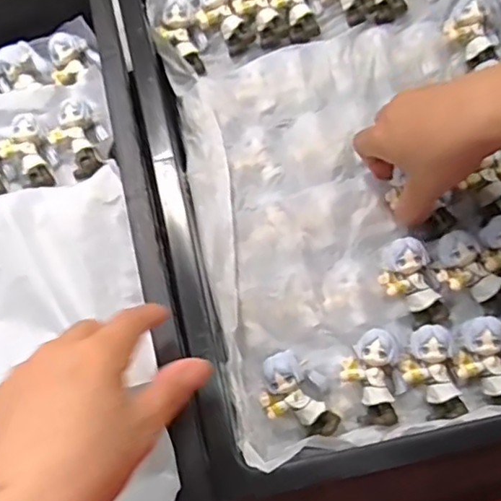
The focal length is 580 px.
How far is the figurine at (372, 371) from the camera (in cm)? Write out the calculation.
Edges: (374, 327), (373, 425)
Real size: about 6.7 cm
Size in the image = sqrt((374 - 373)^2 + (425 - 327)^2) = 98 px
Depth = focal length * real size / size in the image = 580 * 6.7 / 98 = 39.7 cm
